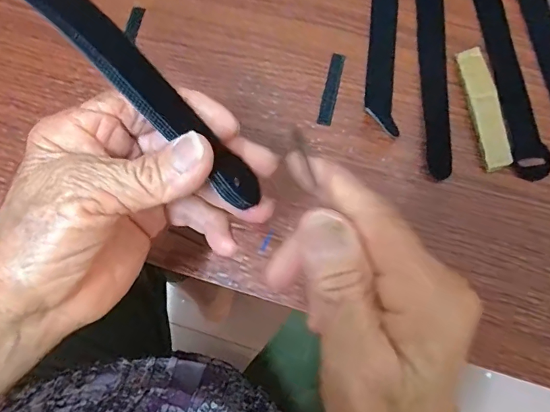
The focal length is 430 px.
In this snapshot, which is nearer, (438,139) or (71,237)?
(71,237)

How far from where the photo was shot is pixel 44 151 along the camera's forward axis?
173mm

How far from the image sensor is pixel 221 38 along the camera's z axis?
12.44 inches

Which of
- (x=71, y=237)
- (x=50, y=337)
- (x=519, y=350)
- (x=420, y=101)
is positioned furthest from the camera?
(x=420, y=101)

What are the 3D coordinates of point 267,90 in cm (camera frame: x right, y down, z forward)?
(-0.6, -8.3, 30.7)

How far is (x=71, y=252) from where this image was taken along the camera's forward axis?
0.537 ft

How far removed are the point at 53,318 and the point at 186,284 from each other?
61.0 cm

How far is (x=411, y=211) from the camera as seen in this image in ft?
0.940

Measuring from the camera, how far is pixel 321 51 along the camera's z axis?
31.2cm

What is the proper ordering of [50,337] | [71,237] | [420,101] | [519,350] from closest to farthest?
[71,237], [50,337], [519,350], [420,101]

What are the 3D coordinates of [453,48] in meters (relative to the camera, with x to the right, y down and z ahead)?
(0.127, -0.113, 0.305)

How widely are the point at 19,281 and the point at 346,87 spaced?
235 mm

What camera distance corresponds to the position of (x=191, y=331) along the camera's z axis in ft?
2.537

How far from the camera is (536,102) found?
0.294 m

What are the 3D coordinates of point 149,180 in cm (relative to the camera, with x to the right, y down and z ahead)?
(-5.0, -1.0, 17.0)

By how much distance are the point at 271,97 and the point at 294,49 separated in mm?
41

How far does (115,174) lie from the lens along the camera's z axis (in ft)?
0.551

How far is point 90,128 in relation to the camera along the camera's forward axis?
181mm

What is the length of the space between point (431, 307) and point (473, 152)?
0.189 meters

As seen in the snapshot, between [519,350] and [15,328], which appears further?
[519,350]

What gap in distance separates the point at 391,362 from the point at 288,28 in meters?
0.256

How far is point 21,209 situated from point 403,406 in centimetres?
15.5

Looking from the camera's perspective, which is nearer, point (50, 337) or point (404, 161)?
point (50, 337)
